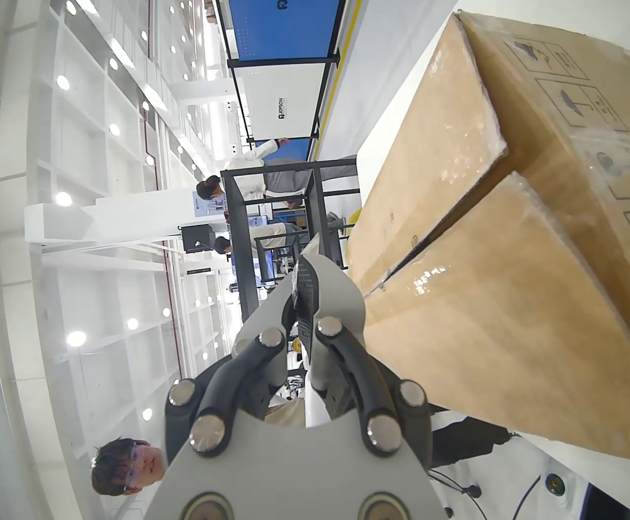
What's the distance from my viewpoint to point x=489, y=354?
It's about 14.3 centimetres away.
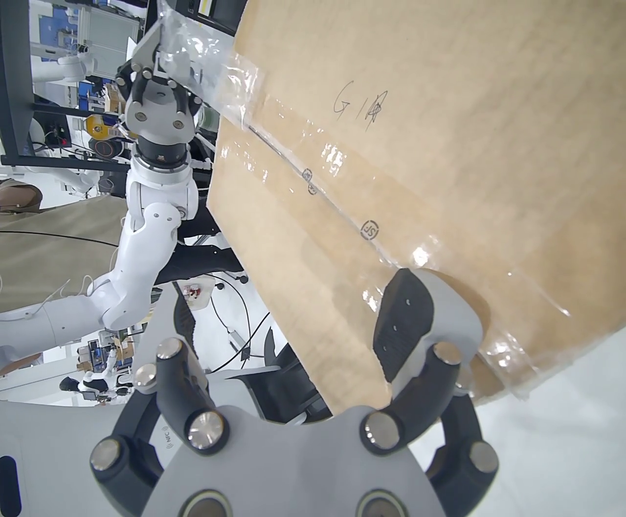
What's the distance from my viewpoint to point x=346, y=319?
It's about 14.9 centimetres away.
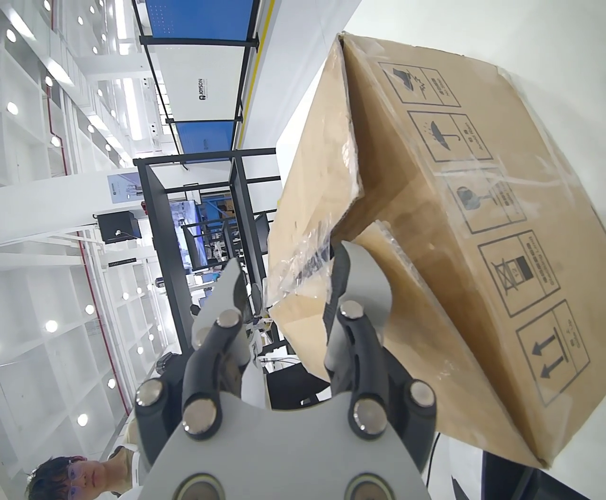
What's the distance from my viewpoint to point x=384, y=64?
It's about 11.5 centimetres away.
